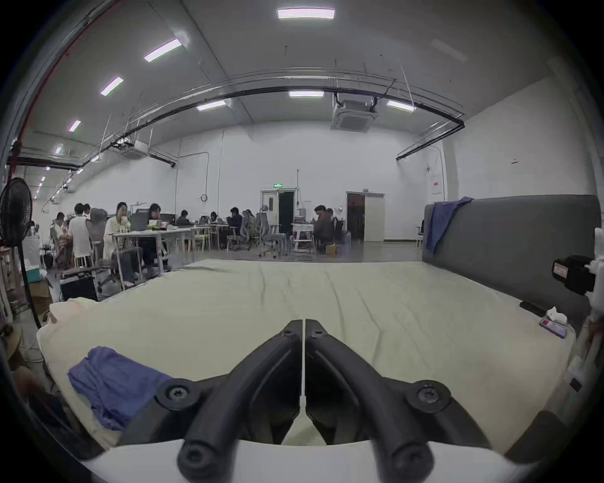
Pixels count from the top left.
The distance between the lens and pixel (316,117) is 642 cm.
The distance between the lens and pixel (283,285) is 89 cm.
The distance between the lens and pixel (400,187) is 691 cm.
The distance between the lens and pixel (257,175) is 700 cm.
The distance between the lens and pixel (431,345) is 36 cm.
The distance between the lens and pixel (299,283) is 92 cm.
